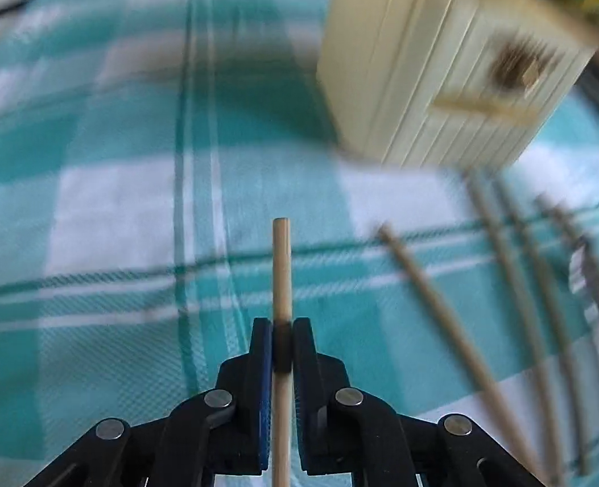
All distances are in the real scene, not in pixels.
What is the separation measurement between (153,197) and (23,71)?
0.805 feet

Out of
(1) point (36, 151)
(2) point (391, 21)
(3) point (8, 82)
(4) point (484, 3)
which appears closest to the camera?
(4) point (484, 3)

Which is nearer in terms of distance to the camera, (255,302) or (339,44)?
(255,302)

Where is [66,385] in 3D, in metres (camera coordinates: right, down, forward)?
(-0.110, 0.069, 0.131)

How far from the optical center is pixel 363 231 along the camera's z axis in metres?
0.20

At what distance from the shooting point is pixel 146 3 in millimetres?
316

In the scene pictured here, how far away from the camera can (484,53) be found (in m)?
0.14

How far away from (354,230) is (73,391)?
17.2 centimetres

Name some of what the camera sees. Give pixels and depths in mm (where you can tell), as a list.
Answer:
- metal spoon (587, 273)
- cream ribbed utensil holder (440, 73): 157 mm
- wooden chopstick (281, 273)
- teal-and-white checked tablecloth (82, 204): 180 mm

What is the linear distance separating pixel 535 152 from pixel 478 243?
152 mm

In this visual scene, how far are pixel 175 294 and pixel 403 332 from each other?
117 mm

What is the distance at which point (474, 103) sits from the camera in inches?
6.99

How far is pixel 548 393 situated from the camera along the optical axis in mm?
159

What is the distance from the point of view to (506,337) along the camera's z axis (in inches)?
6.96

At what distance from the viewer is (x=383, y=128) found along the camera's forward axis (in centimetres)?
19.5

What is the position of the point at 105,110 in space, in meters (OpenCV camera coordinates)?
(-0.143, -0.100, 0.219)

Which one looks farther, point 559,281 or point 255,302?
point 559,281

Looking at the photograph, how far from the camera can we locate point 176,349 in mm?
151
